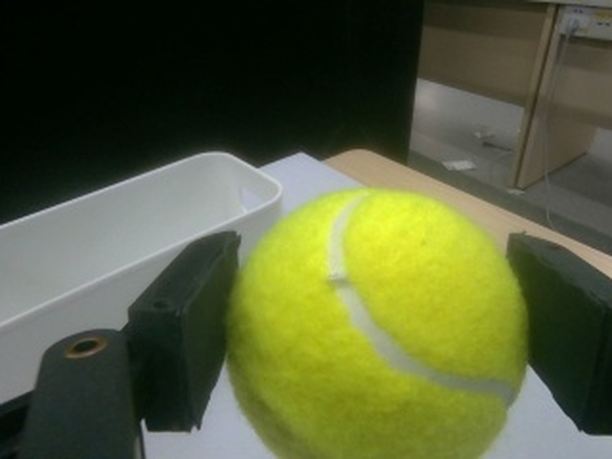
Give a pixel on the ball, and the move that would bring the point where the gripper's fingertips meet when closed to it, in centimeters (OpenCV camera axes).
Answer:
(377, 331), offset (-0.5, 0.9, -4.9)

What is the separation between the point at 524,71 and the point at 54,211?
64.96 inches

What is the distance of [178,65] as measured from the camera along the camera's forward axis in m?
1.142

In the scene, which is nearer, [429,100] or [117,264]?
[117,264]

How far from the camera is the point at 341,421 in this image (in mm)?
64

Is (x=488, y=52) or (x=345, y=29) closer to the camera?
(x=345, y=29)

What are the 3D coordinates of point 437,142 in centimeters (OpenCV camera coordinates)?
(68.8, -45.6, 213.5)

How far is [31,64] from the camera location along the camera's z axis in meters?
0.972

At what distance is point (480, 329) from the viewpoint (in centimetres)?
6.8

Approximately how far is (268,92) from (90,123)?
51.6cm

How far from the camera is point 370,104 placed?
1413 mm

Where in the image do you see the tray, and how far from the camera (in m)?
[71,259], 0.286 m

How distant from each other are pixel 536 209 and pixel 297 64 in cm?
105.8

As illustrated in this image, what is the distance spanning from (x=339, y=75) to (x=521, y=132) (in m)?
0.753

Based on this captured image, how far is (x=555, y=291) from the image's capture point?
0.076m

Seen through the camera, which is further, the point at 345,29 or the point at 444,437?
the point at 345,29

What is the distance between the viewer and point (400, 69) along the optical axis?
1.275 metres

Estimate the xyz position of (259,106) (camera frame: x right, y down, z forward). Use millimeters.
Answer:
(-146, -392, 1333)

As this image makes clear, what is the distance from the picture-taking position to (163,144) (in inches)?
48.40
